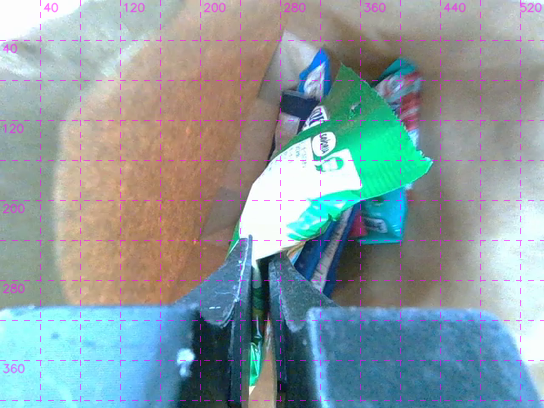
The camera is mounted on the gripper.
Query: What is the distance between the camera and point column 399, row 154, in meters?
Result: Somewhere near 0.104 m.
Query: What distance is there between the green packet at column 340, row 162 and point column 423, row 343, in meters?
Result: Around 0.089 m, point to point.
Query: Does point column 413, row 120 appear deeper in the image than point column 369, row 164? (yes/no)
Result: Yes.
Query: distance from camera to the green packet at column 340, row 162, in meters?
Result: Maybe 0.115 m.
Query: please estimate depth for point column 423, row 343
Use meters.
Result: It's 0.031 m away.
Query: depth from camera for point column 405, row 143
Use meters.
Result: Around 0.105 m.
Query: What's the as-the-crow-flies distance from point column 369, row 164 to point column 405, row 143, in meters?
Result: It's about 0.013 m.
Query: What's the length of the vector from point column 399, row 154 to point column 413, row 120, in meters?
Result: That's roughly 0.223 m.
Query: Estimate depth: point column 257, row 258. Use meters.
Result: Maybe 0.123 m.
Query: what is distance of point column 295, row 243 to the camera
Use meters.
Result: It's roughly 0.115 m from the lens.
